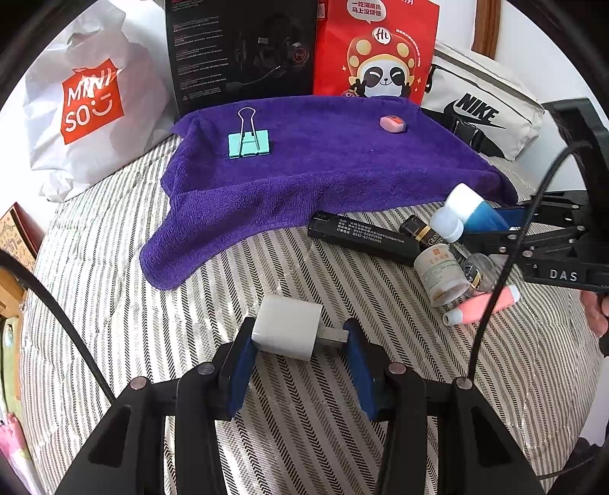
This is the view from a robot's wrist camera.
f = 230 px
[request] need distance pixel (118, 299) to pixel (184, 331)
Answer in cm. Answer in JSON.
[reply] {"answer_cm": 6.5}
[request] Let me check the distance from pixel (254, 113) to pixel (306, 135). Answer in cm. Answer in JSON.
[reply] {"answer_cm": 8.1}
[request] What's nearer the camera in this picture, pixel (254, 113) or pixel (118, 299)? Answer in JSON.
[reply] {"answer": "pixel (118, 299)"}
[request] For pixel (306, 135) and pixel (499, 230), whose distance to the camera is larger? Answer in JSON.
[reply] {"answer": "pixel (306, 135)"}
